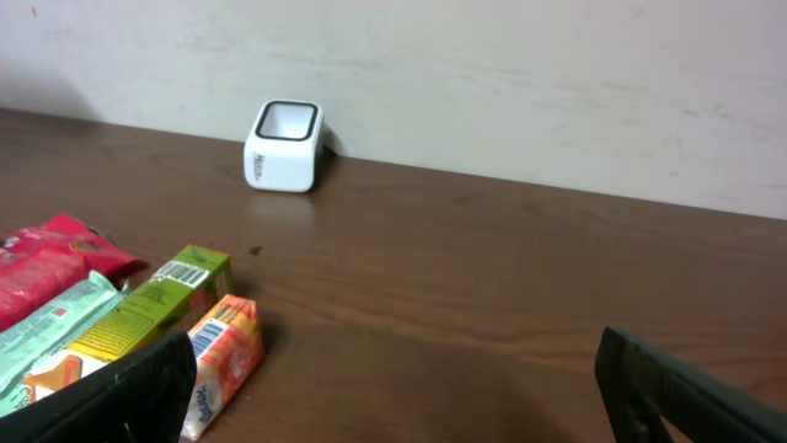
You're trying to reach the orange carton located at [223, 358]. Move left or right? Hmm, left.
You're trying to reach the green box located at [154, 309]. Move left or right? Hmm, left.
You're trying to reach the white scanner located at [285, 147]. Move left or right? Hmm, left.
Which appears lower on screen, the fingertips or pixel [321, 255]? The fingertips are lower in the image.
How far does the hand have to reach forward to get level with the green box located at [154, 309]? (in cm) 12.7 cm in the pointing direction.
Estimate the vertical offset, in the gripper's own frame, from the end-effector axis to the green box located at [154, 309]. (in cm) Move the gripper 8.1 cm down.
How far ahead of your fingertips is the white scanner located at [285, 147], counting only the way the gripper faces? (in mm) 405 mm along the approach axis.
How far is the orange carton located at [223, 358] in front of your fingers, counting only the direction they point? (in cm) 10.8 cm along the approach axis.
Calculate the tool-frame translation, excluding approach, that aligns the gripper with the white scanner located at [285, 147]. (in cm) Shift 12.9 cm left and 5.0 cm down.
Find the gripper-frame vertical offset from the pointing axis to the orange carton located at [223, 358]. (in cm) The gripper should go 10.2 cm down.
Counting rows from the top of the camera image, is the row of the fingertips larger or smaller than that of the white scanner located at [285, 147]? The row number is larger for the fingertips.
